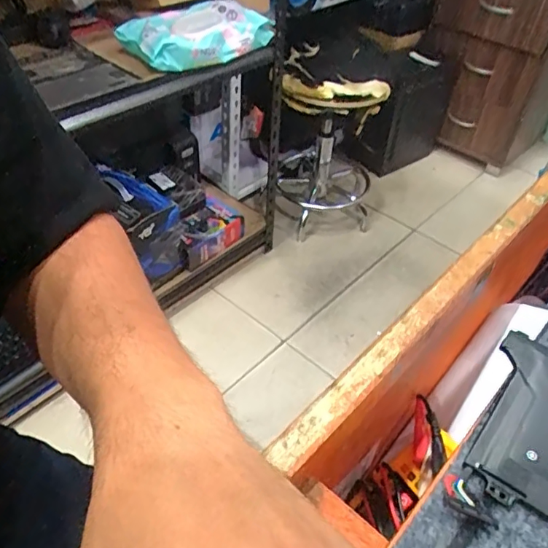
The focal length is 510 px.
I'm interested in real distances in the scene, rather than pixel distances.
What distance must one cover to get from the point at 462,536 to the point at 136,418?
0.453ft

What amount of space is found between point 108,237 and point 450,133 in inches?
80.53

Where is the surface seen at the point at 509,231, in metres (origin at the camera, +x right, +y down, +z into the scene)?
(0.164, -0.030, 0.355)

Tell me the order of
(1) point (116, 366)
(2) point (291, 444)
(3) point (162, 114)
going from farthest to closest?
(3) point (162, 114) > (2) point (291, 444) > (1) point (116, 366)

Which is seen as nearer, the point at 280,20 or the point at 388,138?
the point at 280,20

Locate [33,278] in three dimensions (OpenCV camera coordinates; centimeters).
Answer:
(-14.0, 0.2, 30.1)

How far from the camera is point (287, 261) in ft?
4.92

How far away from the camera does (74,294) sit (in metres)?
0.28

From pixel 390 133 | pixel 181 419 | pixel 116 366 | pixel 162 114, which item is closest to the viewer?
pixel 181 419

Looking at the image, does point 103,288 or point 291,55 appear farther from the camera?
point 291,55

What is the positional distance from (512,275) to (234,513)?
1.277 feet

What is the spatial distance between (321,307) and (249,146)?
759 mm

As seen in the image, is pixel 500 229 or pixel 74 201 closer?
pixel 74 201

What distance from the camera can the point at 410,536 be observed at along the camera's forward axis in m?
0.21

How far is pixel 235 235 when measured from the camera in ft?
4.35

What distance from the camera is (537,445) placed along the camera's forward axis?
228mm

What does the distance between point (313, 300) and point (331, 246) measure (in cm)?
25.8

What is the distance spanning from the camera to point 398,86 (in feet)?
6.46

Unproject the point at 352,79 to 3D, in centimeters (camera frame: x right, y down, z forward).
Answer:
(20.5, -50.7, 133.9)

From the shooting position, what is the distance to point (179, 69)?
35.54 inches

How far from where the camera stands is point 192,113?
1530mm

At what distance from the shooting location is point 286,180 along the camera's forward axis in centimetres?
170.8

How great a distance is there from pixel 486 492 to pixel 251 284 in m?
1.19
